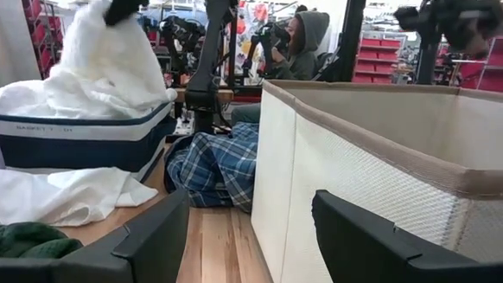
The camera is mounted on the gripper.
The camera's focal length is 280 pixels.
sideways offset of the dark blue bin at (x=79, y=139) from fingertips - 260 mm left
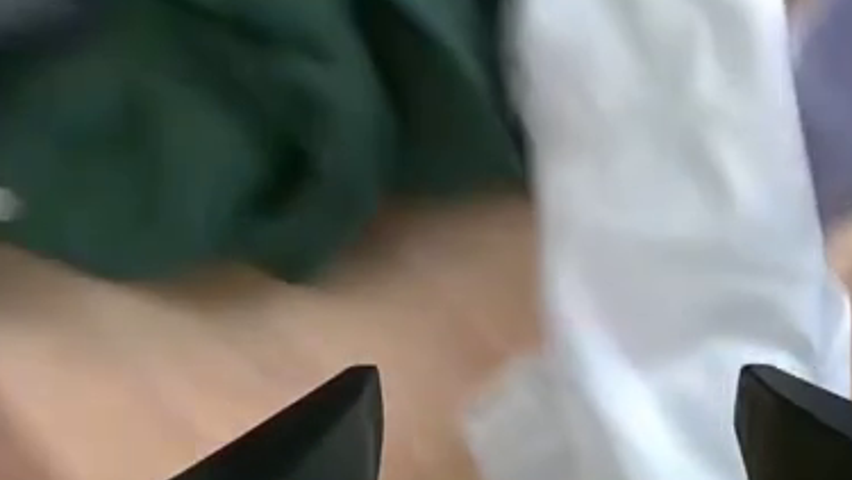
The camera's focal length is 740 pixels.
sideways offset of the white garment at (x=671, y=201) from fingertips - 38 mm right
